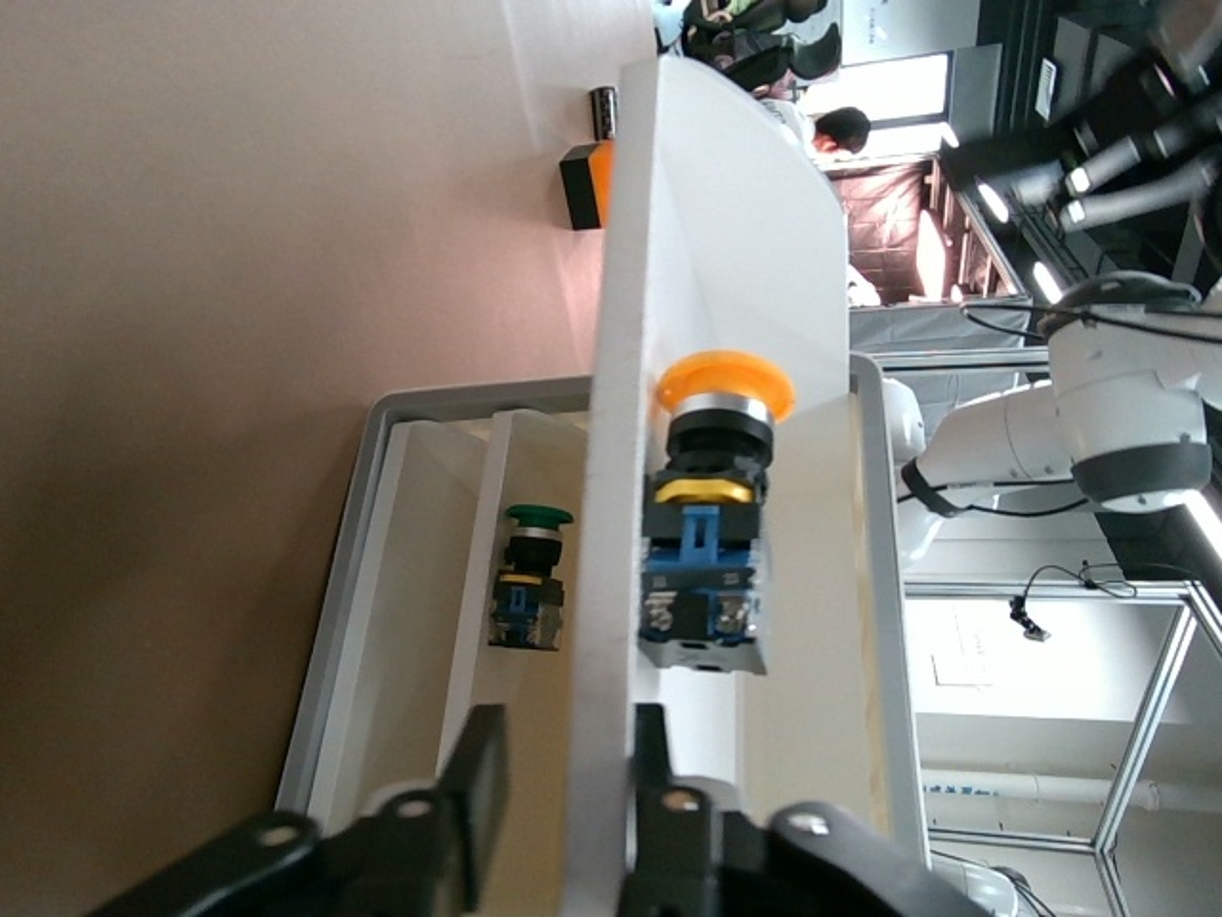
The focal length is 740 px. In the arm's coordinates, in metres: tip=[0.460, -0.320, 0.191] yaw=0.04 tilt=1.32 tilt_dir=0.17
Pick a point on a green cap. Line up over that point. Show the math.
Green cap: at (541, 516)
Spot straight below the gripper: left of the picture
Gap right in the picture ~ 0.221 m
Gap up in the picture ~ 0.043 m
Picture right, in the arm's axes = (cos(yaw), sin(yaw)) = (cos(0.04), sin(0.04)) = (0.999, 0.040)
Picture up, in the arm's axes = (-sin(yaw), cos(yaw)) = (-0.040, 0.999)
Move = gap right * picture right + gap up * picture up = 0.221 * (0.999, 0.040) + 0.043 * (-0.040, 0.999) = (0.219, 0.052) m
New position = tip + move = (0.460, -0.320) + (0.219, 0.052) = (0.679, -0.268) m
Length of the move = sqrt(0.219**2 + 0.052**2) = 0.225 m
Already lined up (within 0.02 m)? 0.225 >= 0.02, so no
